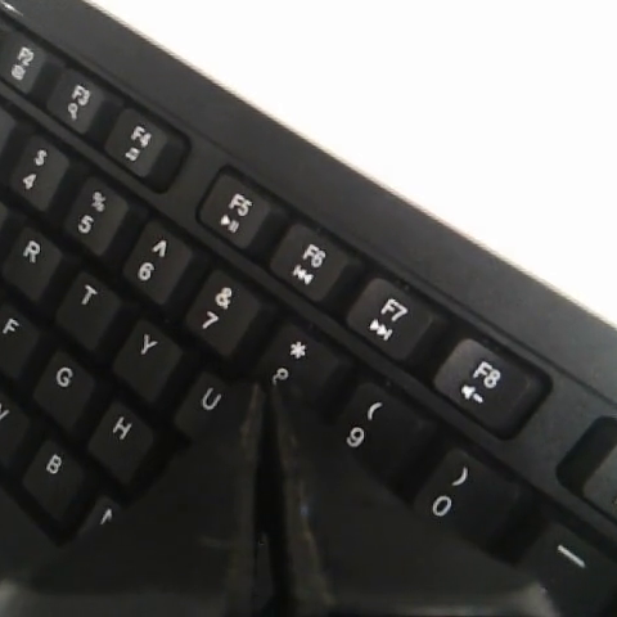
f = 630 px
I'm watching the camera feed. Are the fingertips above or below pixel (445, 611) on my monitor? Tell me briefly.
In the picture, the fingertips are above pixel (445, 611).
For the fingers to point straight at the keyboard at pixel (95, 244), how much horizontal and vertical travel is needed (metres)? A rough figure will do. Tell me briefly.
Roughly 0.04 m left and 0.03 m up.
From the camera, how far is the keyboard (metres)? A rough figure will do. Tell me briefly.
The keyboard sits about 0.15 m away.
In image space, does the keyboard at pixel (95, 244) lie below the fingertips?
No.
